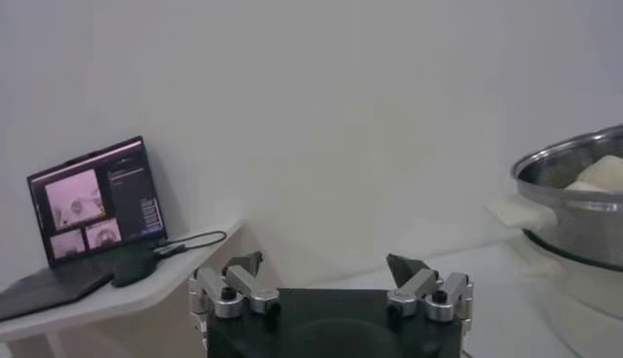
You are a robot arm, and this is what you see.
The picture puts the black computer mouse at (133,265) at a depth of 53.3 cm.
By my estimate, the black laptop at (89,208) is 78.6 cm from the camera.
